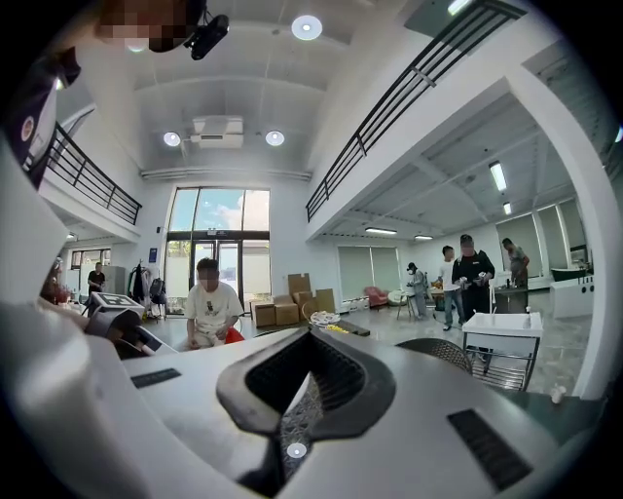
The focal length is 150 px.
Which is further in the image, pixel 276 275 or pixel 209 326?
pixel 276 275

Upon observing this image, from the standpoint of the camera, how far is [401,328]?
2.717 m

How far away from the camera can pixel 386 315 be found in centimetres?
380.2

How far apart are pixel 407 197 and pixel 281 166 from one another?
3918 mm

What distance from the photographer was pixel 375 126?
178.9 cm

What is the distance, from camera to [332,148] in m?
3.236

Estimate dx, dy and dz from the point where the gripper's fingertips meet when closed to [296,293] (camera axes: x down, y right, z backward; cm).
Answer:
(97.3, -41.2, -368.6)

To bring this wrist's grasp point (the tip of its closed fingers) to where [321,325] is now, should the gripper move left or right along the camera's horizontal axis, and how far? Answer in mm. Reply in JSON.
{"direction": "right", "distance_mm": 121}

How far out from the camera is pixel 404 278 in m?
5.393

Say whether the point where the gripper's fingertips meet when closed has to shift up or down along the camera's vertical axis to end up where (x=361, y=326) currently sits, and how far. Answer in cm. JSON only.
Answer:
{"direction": "down", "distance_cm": 170.0}

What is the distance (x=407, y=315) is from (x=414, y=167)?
3.571 metres

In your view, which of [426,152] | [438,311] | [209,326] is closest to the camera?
[209,326]

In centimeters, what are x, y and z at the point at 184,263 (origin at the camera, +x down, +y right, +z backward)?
(26.0, -382.4, -359.1)

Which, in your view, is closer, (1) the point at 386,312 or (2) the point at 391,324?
(2) the point at 391,324

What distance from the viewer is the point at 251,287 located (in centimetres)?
415.2

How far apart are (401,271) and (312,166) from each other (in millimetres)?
5158

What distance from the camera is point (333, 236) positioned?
5031 millimetres

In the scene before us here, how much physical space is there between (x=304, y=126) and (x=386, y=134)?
3.151m

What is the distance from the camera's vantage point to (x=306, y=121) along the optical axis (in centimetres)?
338.5

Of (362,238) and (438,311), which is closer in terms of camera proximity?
(438,311)

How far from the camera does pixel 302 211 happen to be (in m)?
4.785

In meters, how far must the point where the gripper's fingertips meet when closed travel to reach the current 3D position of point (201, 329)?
1.505

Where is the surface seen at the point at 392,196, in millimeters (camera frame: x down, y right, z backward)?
(-1176, 1616, -2632)

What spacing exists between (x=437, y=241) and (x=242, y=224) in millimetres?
6836

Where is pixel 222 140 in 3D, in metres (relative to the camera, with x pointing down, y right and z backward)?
(-3.300, -2.599, -3.234)

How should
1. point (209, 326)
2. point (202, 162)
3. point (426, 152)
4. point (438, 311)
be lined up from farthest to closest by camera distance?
point (202, 162) → point (438, 311) → point (426, 152) → point (209, 326)

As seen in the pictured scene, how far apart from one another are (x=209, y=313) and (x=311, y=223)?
349.2 cm
